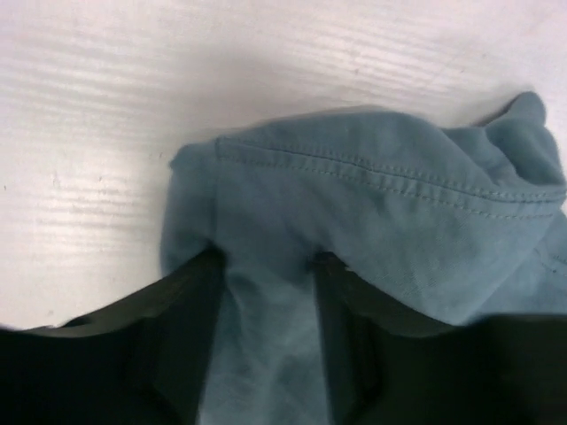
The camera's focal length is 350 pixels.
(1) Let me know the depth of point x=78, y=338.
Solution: 4.5 cm
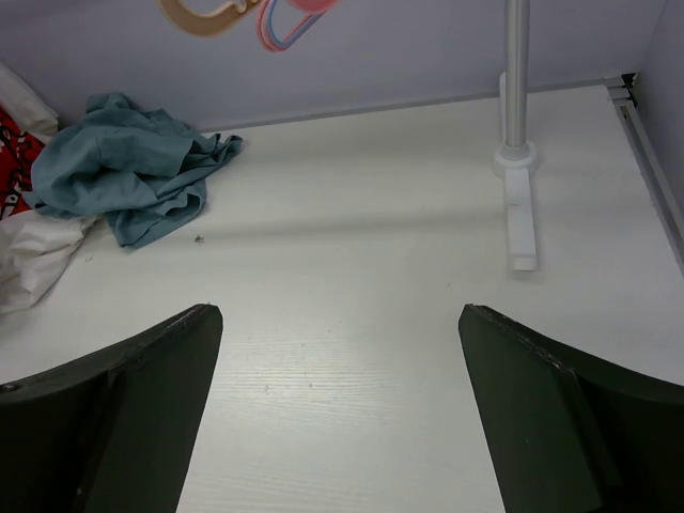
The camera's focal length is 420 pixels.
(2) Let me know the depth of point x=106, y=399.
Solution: 8.0 cm
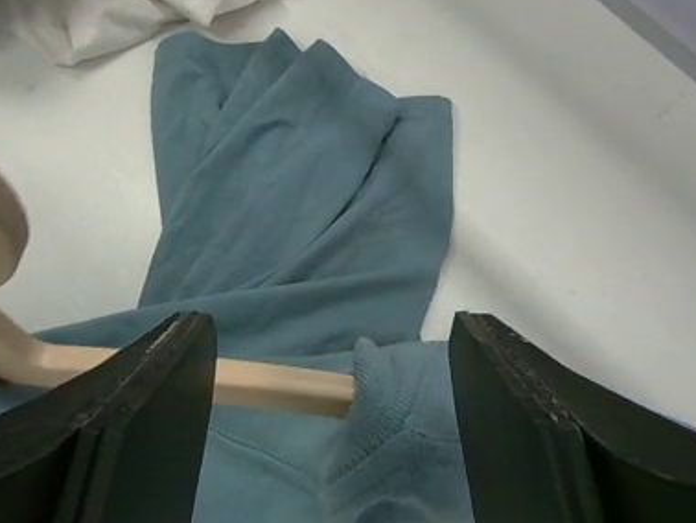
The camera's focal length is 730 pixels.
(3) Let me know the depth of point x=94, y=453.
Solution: 8.0 cm
